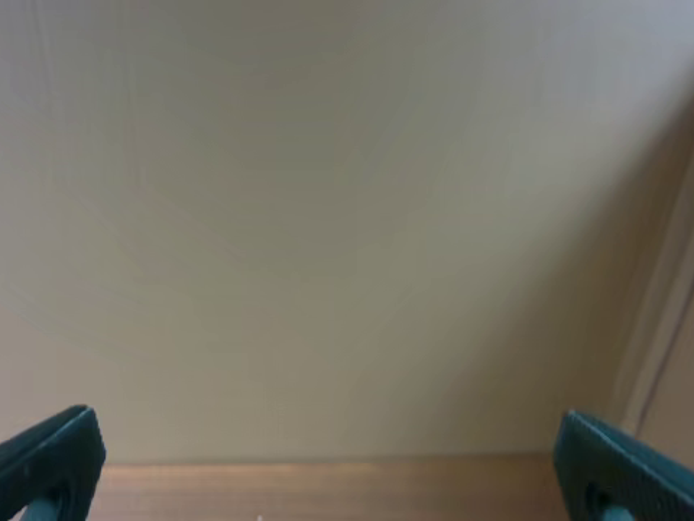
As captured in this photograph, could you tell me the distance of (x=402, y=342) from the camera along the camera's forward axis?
2.309 feet

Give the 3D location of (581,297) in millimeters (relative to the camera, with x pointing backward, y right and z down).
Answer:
(-699, 344, 54)

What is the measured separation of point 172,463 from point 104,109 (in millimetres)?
568

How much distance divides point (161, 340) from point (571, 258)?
59.5cm

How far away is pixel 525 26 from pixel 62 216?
598 mm

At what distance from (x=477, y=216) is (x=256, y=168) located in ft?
0.965

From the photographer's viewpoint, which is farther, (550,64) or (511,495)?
(511,495)

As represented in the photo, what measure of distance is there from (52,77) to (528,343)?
0.724 m

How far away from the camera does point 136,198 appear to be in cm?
57.7

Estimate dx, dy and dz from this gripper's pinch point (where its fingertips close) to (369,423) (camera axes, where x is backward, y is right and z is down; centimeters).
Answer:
(-67.2, 4.0, 23.1)

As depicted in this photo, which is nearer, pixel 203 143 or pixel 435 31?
pixel 435 31

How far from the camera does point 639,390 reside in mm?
755

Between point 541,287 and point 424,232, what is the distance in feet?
0.654

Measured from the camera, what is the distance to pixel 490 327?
0.707 metres

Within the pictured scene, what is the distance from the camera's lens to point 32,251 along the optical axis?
1.945 ft

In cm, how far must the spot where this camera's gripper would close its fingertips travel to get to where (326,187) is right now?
51.3

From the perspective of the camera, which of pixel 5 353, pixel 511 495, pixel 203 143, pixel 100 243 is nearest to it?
pixel 203 143

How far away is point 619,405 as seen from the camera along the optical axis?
30.95 inches

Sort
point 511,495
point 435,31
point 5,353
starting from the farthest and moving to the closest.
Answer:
1. point 511,495
2. point 5,353
3. point 435,31

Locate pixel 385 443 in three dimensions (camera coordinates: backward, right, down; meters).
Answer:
(-0.789, 0.064, 0.307)

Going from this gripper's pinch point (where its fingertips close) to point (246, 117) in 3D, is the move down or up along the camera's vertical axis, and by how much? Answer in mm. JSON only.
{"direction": "up", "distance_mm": 202}

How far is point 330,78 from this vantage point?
0.534m

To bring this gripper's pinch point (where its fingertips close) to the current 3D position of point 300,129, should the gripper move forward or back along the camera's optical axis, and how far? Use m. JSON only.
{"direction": "forward", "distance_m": 0.462}

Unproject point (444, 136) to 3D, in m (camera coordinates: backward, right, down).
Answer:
(-0.577, 0.119, -0.151)

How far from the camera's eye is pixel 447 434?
2.601ft

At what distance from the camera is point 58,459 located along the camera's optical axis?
78 millimetres

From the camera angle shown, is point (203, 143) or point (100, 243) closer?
point (203, 143)
